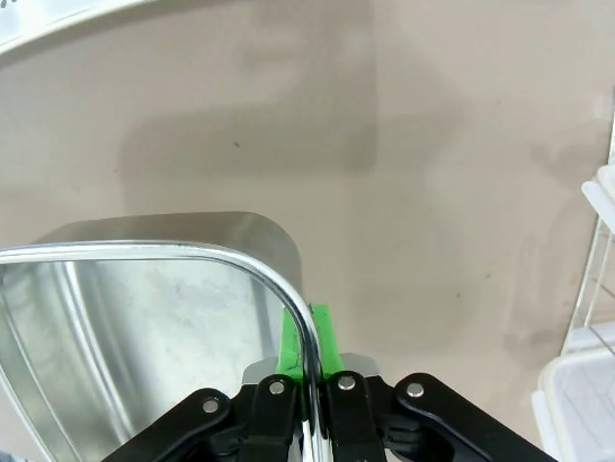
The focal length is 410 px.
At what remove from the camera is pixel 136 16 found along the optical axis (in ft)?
0.717

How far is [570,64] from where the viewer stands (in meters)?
0.216

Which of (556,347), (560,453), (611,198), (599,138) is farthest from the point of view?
(556,347)

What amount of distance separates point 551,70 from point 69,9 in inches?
12.64

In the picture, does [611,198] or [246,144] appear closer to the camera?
[611,198]

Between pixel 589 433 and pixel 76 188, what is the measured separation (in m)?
0.415

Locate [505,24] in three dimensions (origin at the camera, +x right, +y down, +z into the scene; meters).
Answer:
(0.121, -0.130, 0.211)

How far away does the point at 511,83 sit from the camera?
0.226 meters

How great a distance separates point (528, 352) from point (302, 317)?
26.9 centimetres

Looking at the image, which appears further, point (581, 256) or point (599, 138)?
point (581, 256)

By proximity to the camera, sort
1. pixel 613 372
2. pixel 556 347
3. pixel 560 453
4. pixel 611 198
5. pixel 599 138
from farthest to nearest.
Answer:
1. pixel 556 347
2. pixel 613 372
3. pixel 599 138
4. pixel 560 453
5. pixel 611 198

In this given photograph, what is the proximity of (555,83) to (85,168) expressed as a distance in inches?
12.78

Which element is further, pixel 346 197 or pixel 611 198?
pixel 346 197

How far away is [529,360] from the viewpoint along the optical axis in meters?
0.306

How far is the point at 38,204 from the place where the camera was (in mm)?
270

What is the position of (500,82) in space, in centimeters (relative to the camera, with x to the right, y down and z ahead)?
(12.0, -9.4, 22.6)

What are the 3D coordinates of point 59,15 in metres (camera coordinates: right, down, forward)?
(-0.170, -0.148, 0.215)

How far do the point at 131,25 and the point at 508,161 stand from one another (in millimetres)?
259

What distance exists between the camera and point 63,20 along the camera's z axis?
217 mm

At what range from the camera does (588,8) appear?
19.9cm

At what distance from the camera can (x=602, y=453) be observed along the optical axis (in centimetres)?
20.3

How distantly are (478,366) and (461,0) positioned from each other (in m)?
0.277

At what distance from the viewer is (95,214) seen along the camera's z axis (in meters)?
0.271
